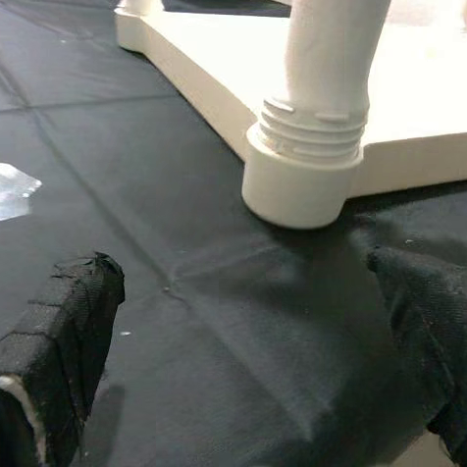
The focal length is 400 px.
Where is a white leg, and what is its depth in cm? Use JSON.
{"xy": [304, 158], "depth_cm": 17.3}
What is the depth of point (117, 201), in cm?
19.6
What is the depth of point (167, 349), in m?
0.132
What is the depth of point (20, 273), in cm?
15.1
